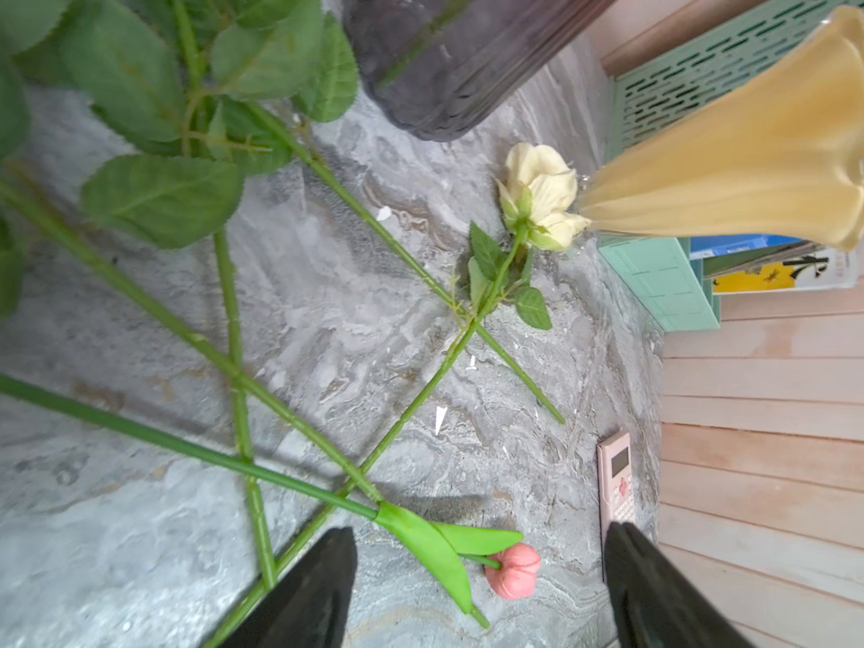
Input: State the lateral offset of the thin green stem at 127,428 with respect to the gripper tips. I need it in centimetres. Answer in a sentence.
Output: Compared with the fingertips, the thin green stem at 127,428 sits off to the side by 12.3 cm left.
Input: How much does the wrist need to advance for the fingertips to be even with the small pink tulip (centimetres)? Answer in a sentence.
Output: The along-axis distance from the fingertips to the small pink tulip works out to 9.3 cm.
Input: Horizontally speaking, is the small pink tulip right of the tool tip?
Output: Yes.
Input: What's the depth of the thin green stem at 127,428 in this frame (centimetres)? Answer in a sentence.
Output: The camera is separated from the thin green stem at 127,428 by 12.6 cm.
